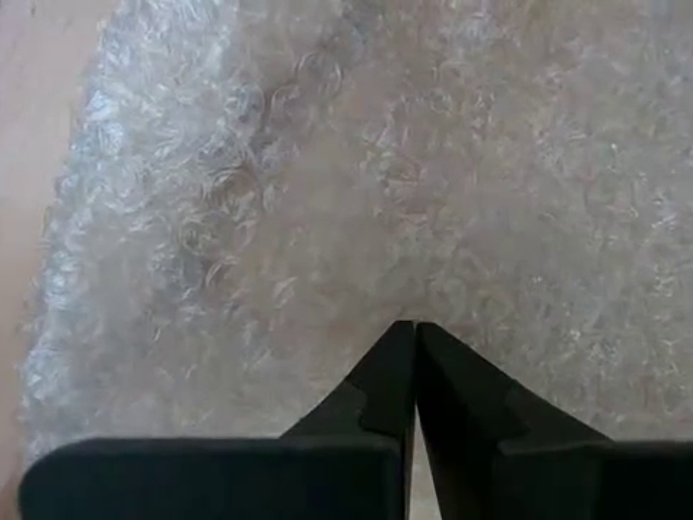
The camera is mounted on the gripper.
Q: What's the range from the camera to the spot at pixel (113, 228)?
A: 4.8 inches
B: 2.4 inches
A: A
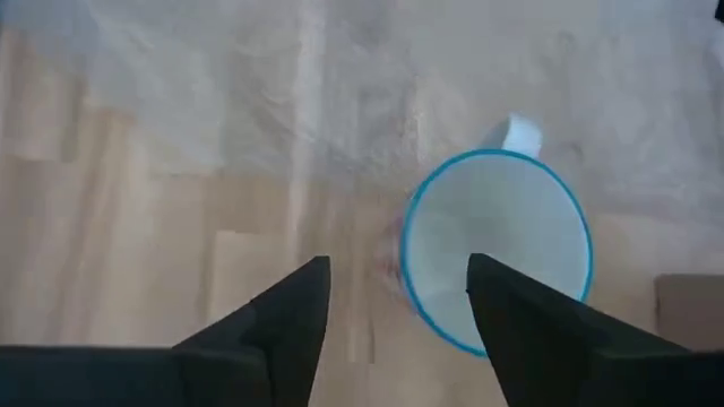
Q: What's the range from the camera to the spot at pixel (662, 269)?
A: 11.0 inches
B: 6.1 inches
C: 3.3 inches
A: A
